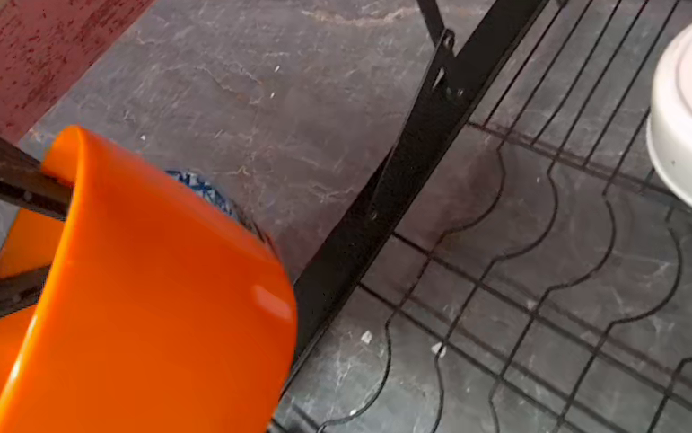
### need distance the spot at pixel [36, 429] to the orange bowl near [118, 341]
(A) 4 centimetres
(B) 1 centimetre
(C) 2 centimetres
(D) 7 centimetres
C

### How far off is the spot at pixel [461, 409] from the spot at pixel [186, 304]?
(A) 23 centimetres
(B) 40 centimetres
(C) 7 centimetres
(D) 13 centimetres
A

### Need depth of the orange bowl near [118, 341] from the camera.
(A) 7 centimetres
(B) 14 centimetres
B

### what is distance of the spot at pixel [419, 327] to the camera
(A) 53 centimetres
(B) 37 centimetres
B

### How far is the spot at pixel [529, 429] from the spot at pixel [363, 203]?
(A) 14 centimetres
(B) 20 centimetres
A

### Along the viewing direction, how far away is the spot at pixel [529, 429]?
(A) 16 centimetres
(B) 45 centimetres
(C) 23 centimetres
(D) 32 centimetres
D

### What's the range from the camera to the spot at pixel [461, 409]?
(A) 34 centimetres
(B) 22 centimetres
A

